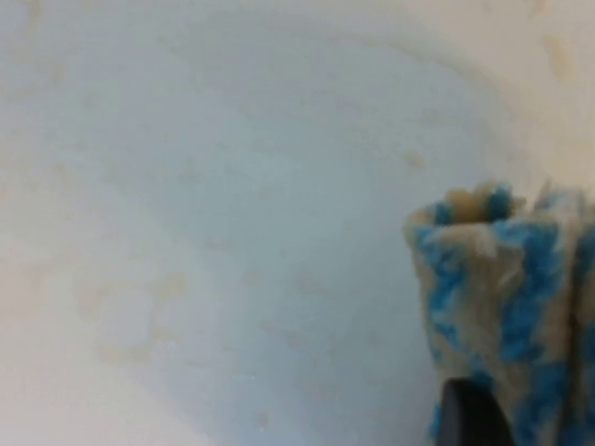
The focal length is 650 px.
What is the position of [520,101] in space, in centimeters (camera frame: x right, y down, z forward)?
(6.1, -3.4, 18.5)

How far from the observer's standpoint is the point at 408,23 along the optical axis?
0.187 metres

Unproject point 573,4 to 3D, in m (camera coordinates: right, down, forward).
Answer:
(0.076, -0.060, 0.185)

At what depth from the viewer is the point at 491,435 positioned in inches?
3.59

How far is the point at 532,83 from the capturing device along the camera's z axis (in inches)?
7.27

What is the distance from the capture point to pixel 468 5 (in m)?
0.186

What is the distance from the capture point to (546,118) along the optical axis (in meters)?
0.184

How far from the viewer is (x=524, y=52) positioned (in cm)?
18.5

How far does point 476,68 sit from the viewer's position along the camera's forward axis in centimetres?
18.6

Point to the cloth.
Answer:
[530,271]

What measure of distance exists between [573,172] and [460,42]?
48 mm

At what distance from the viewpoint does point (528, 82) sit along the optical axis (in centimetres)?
18.5
